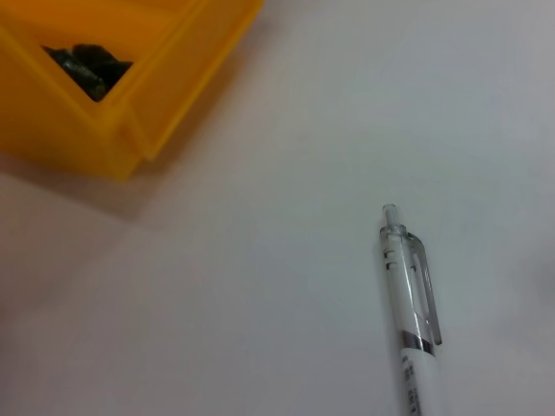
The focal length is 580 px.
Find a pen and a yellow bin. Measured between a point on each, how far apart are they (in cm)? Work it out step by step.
Pen: pixel (411, 294), depth: about 22.5 cm
Yellow bin: pixel (174, 25), depth: about 22.8 cm
Offset across the image: about 13.8 cm
Depth offset = 22.8 - 22.5 = 0.3 cm
Total distance = sqrt(offset across the image^2 + depth offset^2) = sqrt(13.8^2 + 0.3^2) = 13.8 cm
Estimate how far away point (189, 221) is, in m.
0.248
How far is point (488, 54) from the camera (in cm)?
30.2
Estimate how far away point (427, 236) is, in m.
0.240
